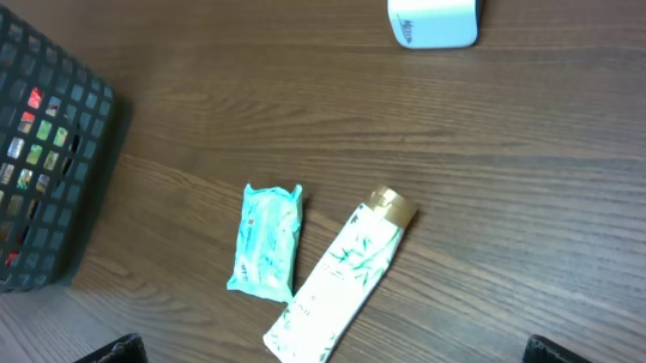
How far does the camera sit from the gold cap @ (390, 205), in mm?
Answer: Looking through the camera, the gold cap @ (390, 205) is about 361 millimetres away.
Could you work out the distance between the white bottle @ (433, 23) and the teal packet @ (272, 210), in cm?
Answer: The white bottle @ (433, 23) and the teal packet @ (272, 210) are 25.7 centimetres apart.
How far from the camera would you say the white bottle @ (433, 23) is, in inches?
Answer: From where the picture was taken, the white bottle @ (433, 23) is about 15.5 inches away.
